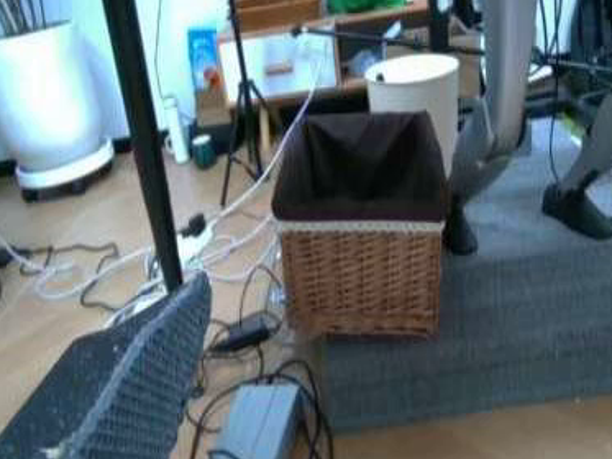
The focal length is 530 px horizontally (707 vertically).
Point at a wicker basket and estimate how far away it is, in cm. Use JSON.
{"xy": [360, 225], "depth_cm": 93.3}
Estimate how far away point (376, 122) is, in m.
1.272
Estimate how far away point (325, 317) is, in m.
1.014
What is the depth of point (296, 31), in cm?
207.2
